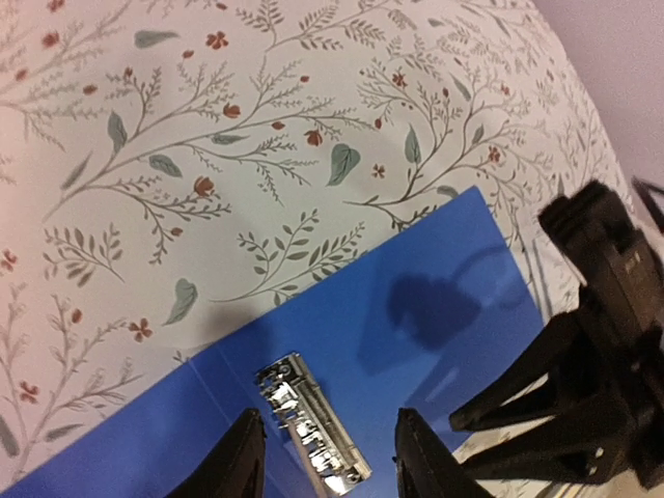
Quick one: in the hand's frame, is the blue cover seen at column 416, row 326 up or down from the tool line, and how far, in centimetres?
down 5.7 centimetres
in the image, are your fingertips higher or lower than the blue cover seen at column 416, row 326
lower
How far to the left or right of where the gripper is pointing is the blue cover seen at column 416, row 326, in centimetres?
right 5.7 centimetres
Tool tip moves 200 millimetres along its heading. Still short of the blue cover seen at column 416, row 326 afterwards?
no
